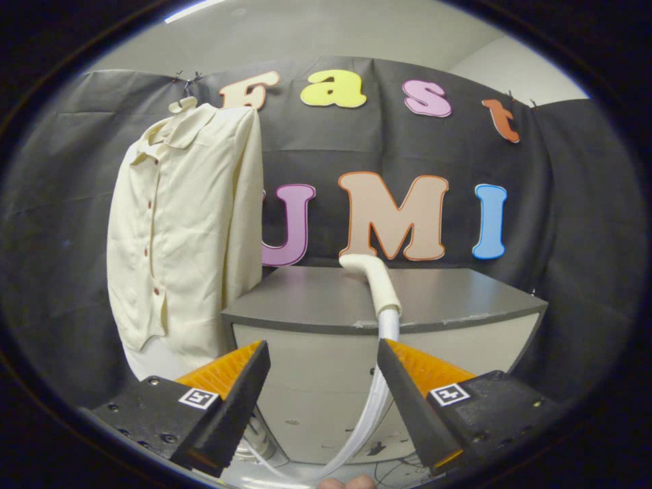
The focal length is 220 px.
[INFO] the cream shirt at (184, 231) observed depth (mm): 313
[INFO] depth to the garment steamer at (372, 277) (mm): 357
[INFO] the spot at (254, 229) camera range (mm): 377
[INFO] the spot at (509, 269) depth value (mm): 636
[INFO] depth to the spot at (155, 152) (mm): 316
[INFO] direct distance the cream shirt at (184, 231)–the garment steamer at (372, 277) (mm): 325
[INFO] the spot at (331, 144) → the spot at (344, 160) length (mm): 76
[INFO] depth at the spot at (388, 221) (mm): 651
